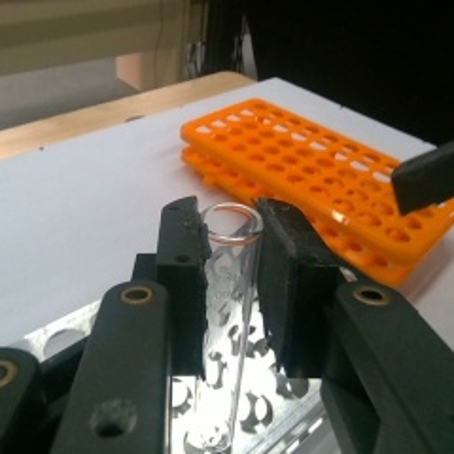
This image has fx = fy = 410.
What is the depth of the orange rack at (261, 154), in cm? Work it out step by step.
True size ~ 24.0 cm
Edges: (194, 121), (435, 244)
Size in the image = sqrt((435 - 194)**2 + (244 - 121)**2) = 271 px
Distance from the camera = focal length * true size / size in the image = 410 * 24.0 / 271 = 36.3 cm
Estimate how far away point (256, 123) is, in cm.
42.2
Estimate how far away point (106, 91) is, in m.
2.203
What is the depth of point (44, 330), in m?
0.273
